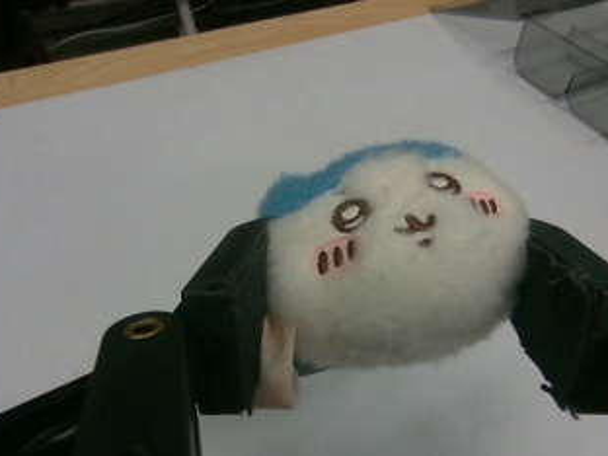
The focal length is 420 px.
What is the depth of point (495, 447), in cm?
17.4
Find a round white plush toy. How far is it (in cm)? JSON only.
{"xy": [396, 228], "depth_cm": 7.4}
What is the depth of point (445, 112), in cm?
32.2
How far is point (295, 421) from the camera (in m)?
0.18
